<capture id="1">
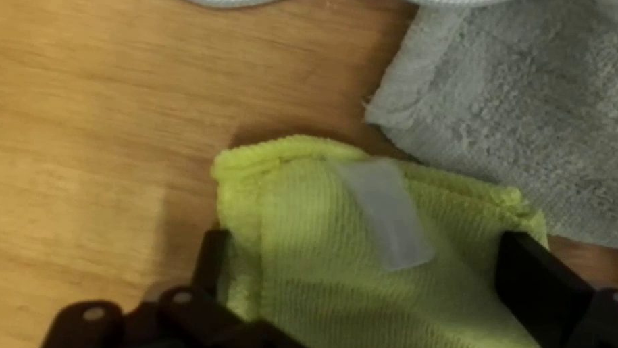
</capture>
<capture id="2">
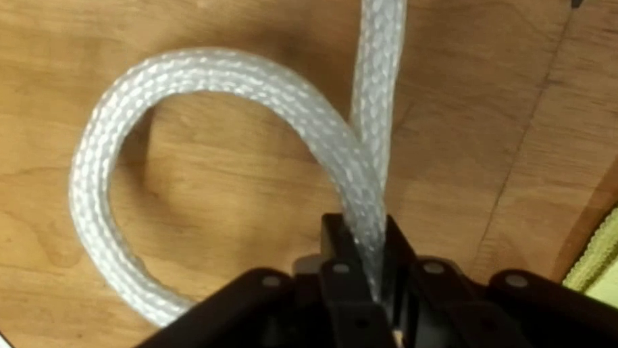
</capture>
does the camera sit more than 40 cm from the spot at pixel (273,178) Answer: No.
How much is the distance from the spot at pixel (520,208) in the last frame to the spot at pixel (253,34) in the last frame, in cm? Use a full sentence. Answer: Taking depth into account, the spot at pixel (520,208) in the last frame and the spot at pixel (253,34) in the last frame are 12.9 cm apart.
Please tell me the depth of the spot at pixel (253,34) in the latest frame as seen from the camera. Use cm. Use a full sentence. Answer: The distance between the lens and the spot at pixel (253,34) in the latest frame is 18.0 cm.
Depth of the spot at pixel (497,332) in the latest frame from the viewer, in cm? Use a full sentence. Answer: The spot at pixel (497,332) in the latest frame has a depth from the camera of 9.7 cm.
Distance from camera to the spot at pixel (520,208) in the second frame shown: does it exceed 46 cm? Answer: No.
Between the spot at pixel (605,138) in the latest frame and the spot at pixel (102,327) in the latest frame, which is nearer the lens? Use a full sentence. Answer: Of the spot at pixel (605,138) in the latest frame and the spot at pixel (102,327) in the latest frame, the one nearer the lens is the spot at pixel (605,138) in the latest frame.
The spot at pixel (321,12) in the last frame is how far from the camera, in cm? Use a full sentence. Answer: The distance from the camera to the spot at pixel (321,12) in the last frame comes out to 17.7 cm.
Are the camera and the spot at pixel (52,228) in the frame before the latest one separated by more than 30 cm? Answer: No.
